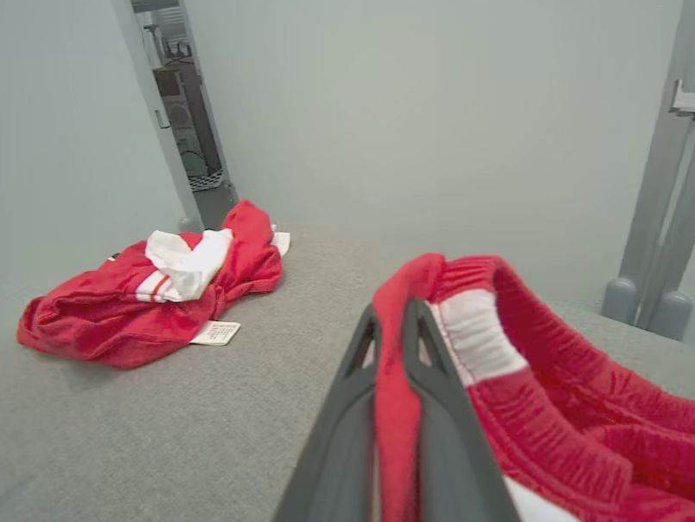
physical length of the garment at pixel x=127, y=311:
0.207 m
the garment at pixel x=127, y=311 depth:
0.338 m
